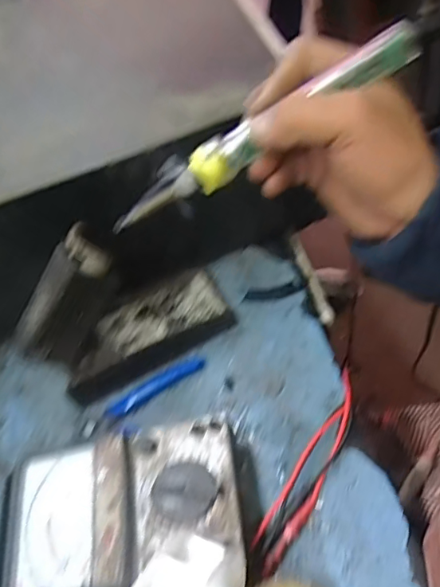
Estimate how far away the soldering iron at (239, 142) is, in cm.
31.8
